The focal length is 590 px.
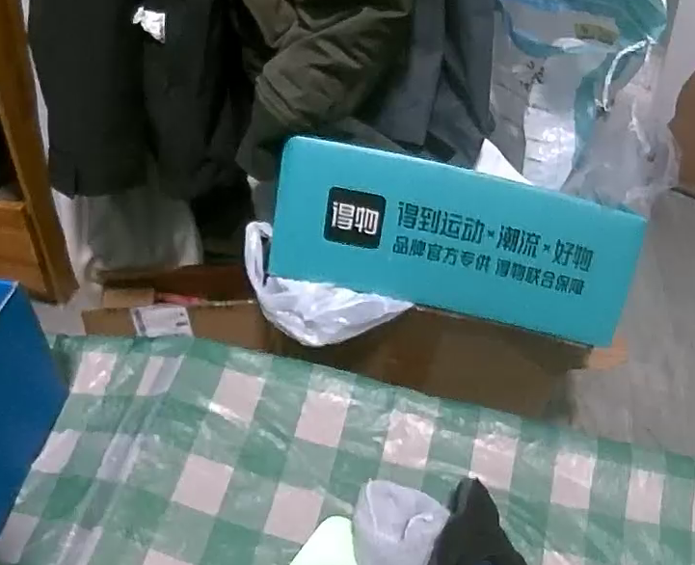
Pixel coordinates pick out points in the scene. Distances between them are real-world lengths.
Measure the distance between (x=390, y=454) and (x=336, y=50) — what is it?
0.33 m

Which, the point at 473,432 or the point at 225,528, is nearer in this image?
the point at 225,528

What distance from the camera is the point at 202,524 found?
327mm

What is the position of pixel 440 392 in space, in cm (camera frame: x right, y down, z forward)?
(10.8, 12.2, 66.9)

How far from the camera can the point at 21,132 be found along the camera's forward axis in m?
0.76

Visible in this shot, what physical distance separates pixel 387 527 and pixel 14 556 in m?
0.23

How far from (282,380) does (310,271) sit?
0.18m

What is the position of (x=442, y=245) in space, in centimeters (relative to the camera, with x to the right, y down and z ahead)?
(8.7, -3.5, 53.9)

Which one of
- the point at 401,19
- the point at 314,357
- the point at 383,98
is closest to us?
the point at 401,19

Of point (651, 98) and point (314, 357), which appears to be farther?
point (314, 357)

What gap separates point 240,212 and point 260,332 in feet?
0.80

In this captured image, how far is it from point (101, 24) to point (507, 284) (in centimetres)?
47.0

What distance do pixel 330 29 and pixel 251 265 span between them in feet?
0.80

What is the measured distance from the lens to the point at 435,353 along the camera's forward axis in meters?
0.62

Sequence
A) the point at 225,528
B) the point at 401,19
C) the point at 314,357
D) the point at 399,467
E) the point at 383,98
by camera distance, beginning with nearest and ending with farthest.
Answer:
the point at 225,528 < the point at 399,467 < the point at 401,19 < the point at 383,98 < the point at 314,357

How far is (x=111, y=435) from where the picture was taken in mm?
359

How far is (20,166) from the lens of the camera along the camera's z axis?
0.78 metres

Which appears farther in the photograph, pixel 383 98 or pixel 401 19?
pixel 383 98

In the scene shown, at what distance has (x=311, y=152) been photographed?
52.4 centimetres

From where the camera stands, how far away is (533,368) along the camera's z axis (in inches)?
24.85

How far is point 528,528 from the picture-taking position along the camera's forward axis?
0.35 m

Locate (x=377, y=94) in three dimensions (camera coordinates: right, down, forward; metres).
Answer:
(0.033, -0.176, 0.543)

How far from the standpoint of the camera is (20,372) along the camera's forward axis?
0.33 metres
